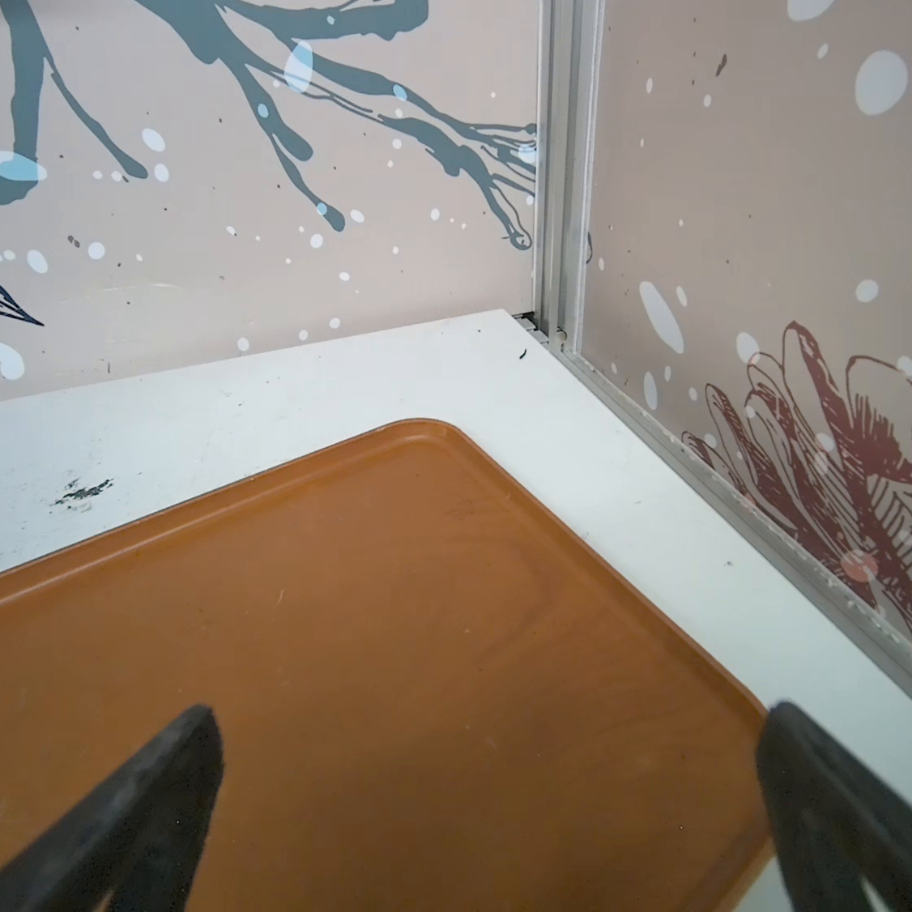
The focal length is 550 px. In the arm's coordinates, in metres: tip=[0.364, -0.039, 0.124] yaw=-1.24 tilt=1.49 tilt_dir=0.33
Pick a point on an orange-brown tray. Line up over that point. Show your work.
Orange-brown tray: pixel (491, 744)
Going straight down, the gripper lands: below the picture
Error right in the picture ≈ 0.000 m
Error up in the picture ≈ 0.059 m
Picture right, in the arm's axes = (cos(yaw), sin(yaw)) = (cos(-1.24), sin(-1.24)) = (0.325, -0.946)
Picture up, in the arm's axes = (-sin(yaw), cos(yaw)) = (0.946, 0.325)
Move = error right × picture right + error up × picture up = 0.000 × (0.325, -0.946) + 0.059 × (0.946, 0.325) = (0.056, 0.019) m
Target = tip + move = (0.364, -0.039) + (0.056, 0.019) = (0.420, -0.020) m
Distance to move = √(0.056² + 0.019²) = 0.059 m
Already lined up (within 0.02 m)? 0.059 ≥ 0.02, so no
